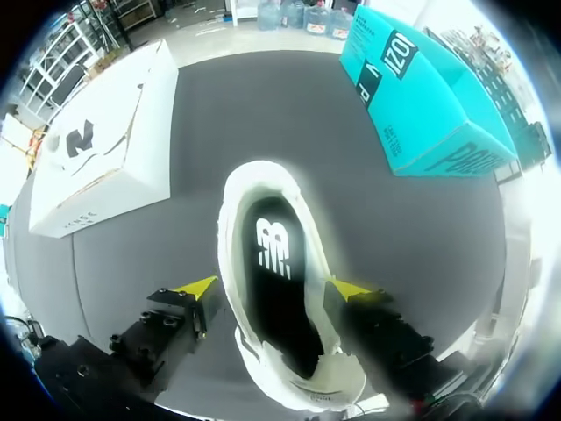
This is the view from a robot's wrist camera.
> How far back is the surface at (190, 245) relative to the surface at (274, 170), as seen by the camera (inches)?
~3.8 inches
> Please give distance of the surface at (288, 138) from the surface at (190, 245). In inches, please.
~7.5 inches
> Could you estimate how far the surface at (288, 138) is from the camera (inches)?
~9.4 inches
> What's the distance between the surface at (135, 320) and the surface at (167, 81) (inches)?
~15.5 inches
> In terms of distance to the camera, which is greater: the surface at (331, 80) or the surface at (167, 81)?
The surface at (331, 80)
